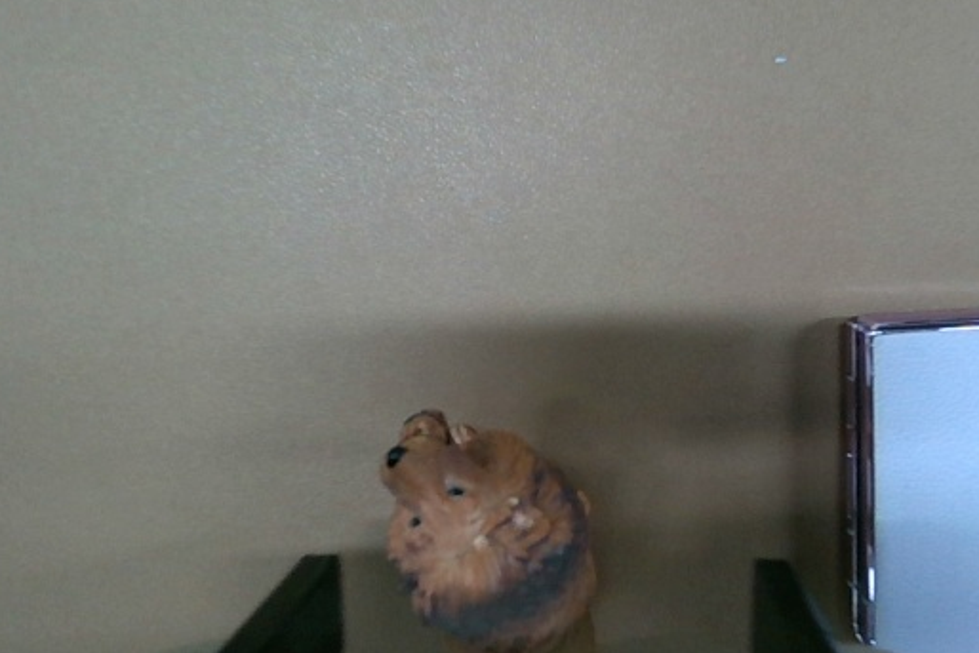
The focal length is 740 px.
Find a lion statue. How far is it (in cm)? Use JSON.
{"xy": [492, 549], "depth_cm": 12.1}
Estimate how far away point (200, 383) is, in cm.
18.0
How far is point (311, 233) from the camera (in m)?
0.178
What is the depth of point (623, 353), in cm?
18.6
